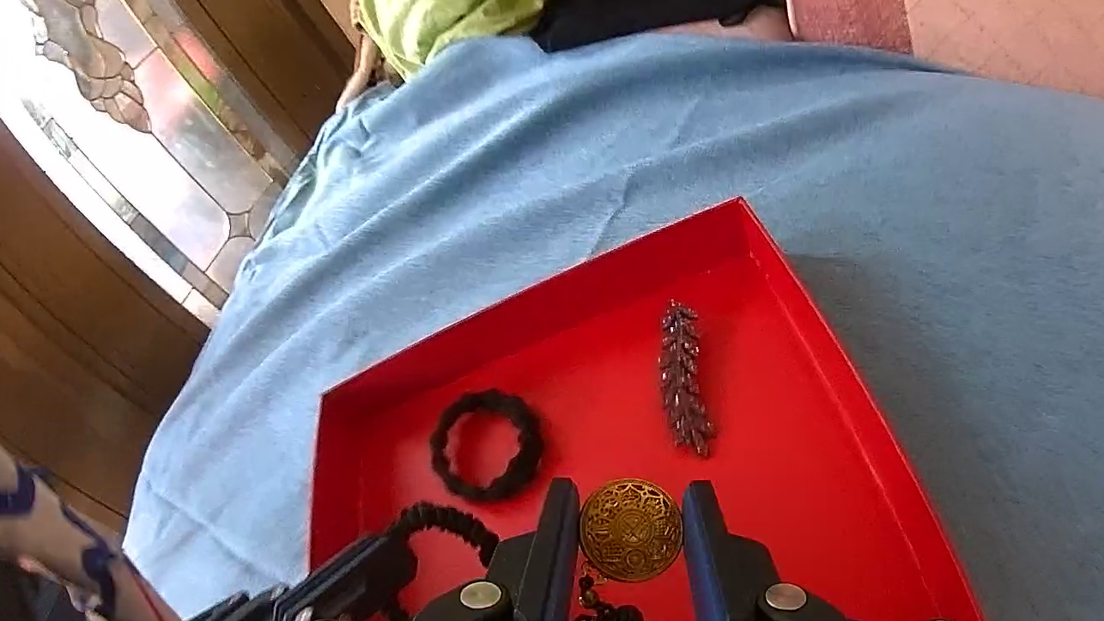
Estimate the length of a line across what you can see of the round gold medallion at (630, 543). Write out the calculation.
Physical span ≈ 2.3 cm
Endpoints: (630, 478), (630, 581)
Apparent span = 581 − 478 = 103 px
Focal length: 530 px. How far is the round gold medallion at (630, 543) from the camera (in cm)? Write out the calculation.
Depth = focal length × physical span / apparent span = 530 × 2.3 / 103 = 11.8 cm
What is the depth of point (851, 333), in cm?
20.7
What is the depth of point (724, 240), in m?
0.23
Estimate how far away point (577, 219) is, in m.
0.30
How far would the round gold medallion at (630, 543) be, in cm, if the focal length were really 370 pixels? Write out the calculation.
Depth = focal length × physical span / apparent span = 370 × 2.3 / 103 = 8.3 cm
